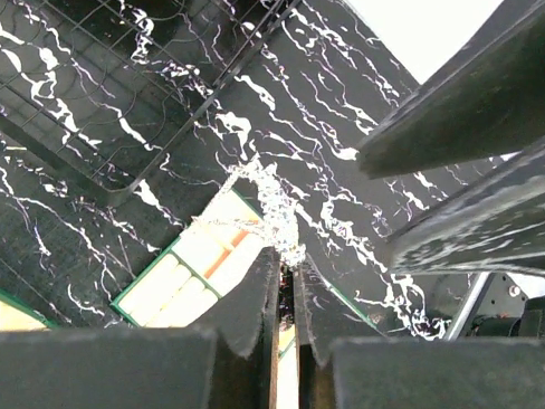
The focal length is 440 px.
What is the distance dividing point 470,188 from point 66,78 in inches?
17.04

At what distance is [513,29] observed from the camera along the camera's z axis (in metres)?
0.096

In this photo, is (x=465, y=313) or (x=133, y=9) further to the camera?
(x=465, y=313)

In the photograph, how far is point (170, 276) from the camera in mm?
399

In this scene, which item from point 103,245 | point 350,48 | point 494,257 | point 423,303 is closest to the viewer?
point 494,257

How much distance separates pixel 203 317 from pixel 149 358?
54 mm

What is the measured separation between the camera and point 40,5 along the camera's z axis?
43.8 cm

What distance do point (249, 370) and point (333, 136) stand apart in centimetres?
50.0

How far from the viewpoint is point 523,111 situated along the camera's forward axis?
0.380 feet

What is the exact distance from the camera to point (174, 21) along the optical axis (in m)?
0.489

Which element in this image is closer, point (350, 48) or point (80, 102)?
point (80, 102)

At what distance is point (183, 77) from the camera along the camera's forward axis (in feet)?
1.561

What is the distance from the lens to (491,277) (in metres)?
0.558

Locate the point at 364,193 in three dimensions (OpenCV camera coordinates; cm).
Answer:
(11.2, -1.3, 52.4)

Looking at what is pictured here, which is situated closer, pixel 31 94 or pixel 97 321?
pixel 97 321

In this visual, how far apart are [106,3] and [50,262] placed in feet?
0.899

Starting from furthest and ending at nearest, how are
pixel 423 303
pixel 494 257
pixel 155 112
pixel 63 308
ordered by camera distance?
1. pixel 423 303
2. pixel 155 112
3. pixel 63 308
4. pixel 494 257

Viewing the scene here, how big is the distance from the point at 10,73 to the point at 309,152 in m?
0.309

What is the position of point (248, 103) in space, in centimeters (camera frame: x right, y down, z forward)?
(-2.7, -11.5, 49.6)

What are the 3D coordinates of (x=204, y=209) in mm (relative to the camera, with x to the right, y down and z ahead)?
(-68, 5, 447)

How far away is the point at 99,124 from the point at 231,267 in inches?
7.46

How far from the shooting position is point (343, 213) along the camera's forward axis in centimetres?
50.6

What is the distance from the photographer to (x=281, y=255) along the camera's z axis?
0.422ft
